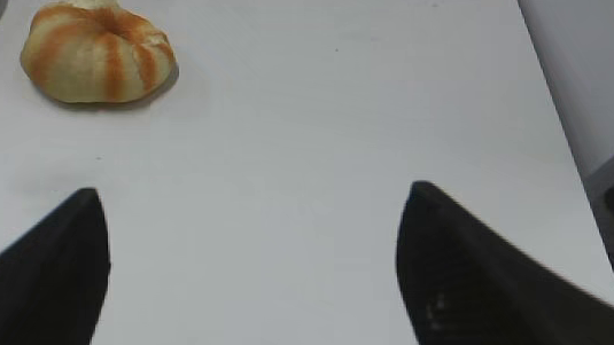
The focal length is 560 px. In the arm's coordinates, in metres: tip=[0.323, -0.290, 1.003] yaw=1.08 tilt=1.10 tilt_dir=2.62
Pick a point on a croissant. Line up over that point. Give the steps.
Croissant: at (91, 52)
Spot straight below the gripper: below the image
Error right in the image ≈ -0.100 m
Error up in the image ≈ 0.223 m
Image right, in the arm's axes = (cos(yaw), sin(yaw)) = (cos(1.08), sin(1.08)) = (0.471, 0.882)
Image up, in the arm's axes = (-sin(yaw), cos(yaw)) = (-0.882, 0.471)
Move = error right × image right + error up × image up = -0.100 × (0.471, 0.882) + 0.223 × (-0.882, 0.471) = (-0.244, 0.017) m
Target = tip + move = (0.323, -0.290) + (-0.244, 0.017) = (0.079, -0.273) m
Distance to move = √((-0.244)² + 0.017²) = 0.245 m
Lined up before moving (within 0.02 m)? 0.245 ≥ 0.02, so no
